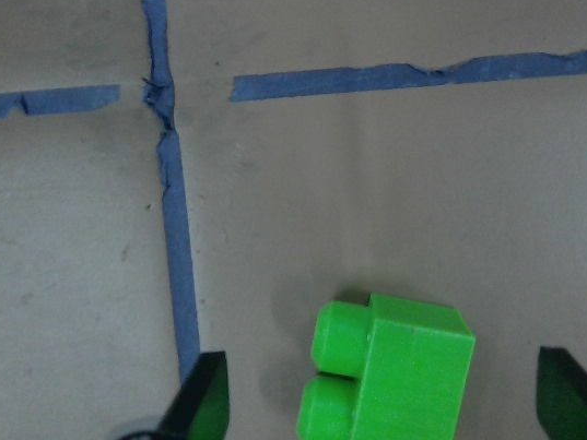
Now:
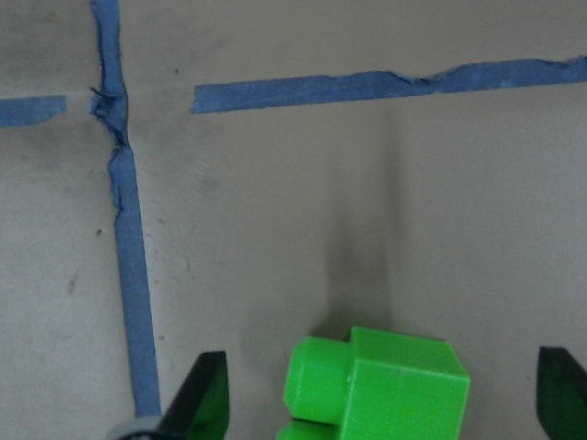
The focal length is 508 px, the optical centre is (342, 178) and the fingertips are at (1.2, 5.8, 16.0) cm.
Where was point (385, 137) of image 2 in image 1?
[403, 123]
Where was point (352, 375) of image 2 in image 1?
[371, 334]
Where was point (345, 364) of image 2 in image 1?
[366, 324]
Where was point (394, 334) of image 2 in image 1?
[408, 301]
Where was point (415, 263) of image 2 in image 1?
[429, 237]
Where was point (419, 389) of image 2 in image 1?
[430, 346]
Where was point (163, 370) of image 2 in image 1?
[203, 330]
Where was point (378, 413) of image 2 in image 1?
[394, 367]
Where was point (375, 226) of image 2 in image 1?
[393, 204]
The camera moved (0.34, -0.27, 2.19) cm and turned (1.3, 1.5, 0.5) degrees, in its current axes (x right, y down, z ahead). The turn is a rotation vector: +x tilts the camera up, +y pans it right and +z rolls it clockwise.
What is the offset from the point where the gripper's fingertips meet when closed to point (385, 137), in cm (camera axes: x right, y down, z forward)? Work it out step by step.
Same point in image 1: (403, 123)
Lens distortion: small
Without the rotation = (403, 123) rotated by (-1.3, -1.5, -0.5) degrees = (389, 134)
Shift in x = 389 - 385 = 4 px, too small to triangulate
Depth by eye: about 18.7 cm
Right of the camera = (x - centre x) * depth / focal length = (385 - 342) * 18.7 / 508 = 1.6 cm
Down from the camera = (y - centre y) * depth / focal length = (137 - 178) * 18.7 / 508 = -1.5 cm
Offset = (right, down, depth) - fingertips = (1.6, -1.5, 18.7) - (1.2, 5.8, 16.0) = (0.4, -7.3, 2.7) cm
Between the fingers? no
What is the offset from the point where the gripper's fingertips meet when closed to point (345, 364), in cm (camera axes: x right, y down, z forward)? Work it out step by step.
Same point in image 1: (366, 324)
Lens distortion: small
Without the rotation = (366, 324) rotated by (-1.3, -1.5, -0.5) degrees = (354, 336)
Shift in y = 336 - 364 = -28 px
Pixels from centre = 336 - 178 = 158 px
Depth = (focal length * move down - pixels from centre * move ahead) / shift = (508 * (-0.27) - 158 * 2.19) / (-28) = (-137.16 - 346.02) / (-28) = -483.18 / (-28) = 17.3 cm
Right of the camera = (x - centre x) * depth / focal length = (345 - 342) * 17.3 / 508 = 0.1 cm
Down from the camera = (y - centre y) * depth / focal length = (364 - 178) * 17.3 / 508 = 6.3 cm
Offset = (right, down, depth) - fingertips = (0.1, 6.3, 17.3) - (1.2, 5.8, 16.0) = (-1.1, 0.5, 1.3) cm
Between the fingers? maybe
